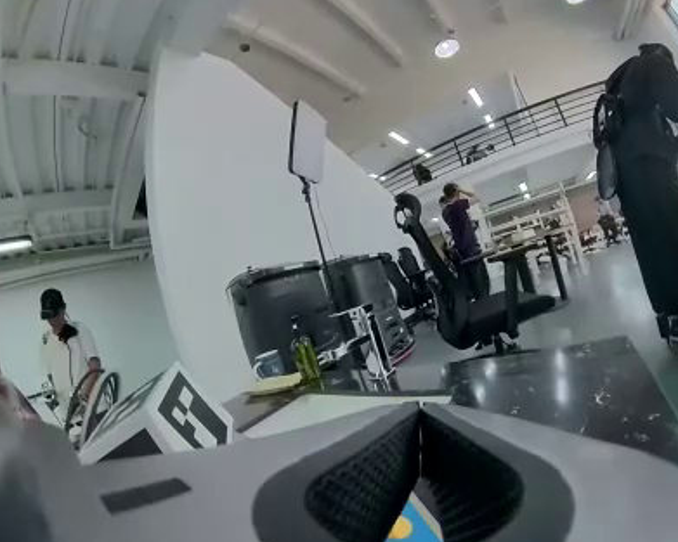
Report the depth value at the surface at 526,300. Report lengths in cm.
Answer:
102
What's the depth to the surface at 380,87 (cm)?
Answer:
583
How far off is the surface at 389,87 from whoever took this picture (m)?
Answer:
5.79
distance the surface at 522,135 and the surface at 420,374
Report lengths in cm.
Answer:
661
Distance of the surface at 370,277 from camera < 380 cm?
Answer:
yes
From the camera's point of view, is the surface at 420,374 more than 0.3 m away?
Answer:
yes
